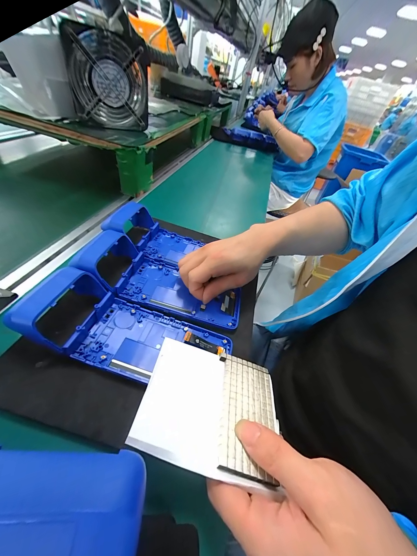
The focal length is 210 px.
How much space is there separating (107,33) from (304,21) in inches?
34.43

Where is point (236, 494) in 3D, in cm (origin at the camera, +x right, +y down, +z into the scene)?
(1.9, 14.4, 13.8)

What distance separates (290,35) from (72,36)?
0.894 meters

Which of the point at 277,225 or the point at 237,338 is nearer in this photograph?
the point at 237,338

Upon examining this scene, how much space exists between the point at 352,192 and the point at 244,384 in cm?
33.1

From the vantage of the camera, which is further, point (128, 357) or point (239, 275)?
point (239, 275)

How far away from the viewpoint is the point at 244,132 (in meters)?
1.031

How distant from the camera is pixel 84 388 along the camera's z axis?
0.201 m

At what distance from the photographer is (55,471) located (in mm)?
86

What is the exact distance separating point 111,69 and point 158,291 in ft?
1.486

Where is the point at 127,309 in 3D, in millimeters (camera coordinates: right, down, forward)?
(-102, 40, 258)

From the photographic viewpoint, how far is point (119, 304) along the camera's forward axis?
0.259 m

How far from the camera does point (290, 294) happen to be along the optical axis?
1528 millimetres

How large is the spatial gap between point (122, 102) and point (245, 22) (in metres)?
1.240

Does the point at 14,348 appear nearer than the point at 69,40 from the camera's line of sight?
Yes

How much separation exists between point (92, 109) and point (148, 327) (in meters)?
0.480

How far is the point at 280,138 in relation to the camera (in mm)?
939

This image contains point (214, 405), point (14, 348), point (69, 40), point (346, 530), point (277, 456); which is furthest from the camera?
point (69, 40)

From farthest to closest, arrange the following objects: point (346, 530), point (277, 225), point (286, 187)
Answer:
point (286, 187), point (277, 225), point (346, 530)

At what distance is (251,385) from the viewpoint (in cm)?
20.1

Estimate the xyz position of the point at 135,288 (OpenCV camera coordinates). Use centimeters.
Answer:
(-10.0, 1.5, 28.2)

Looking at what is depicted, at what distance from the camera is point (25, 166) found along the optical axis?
516 millimetres

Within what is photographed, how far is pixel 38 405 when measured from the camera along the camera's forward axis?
18.4 cm
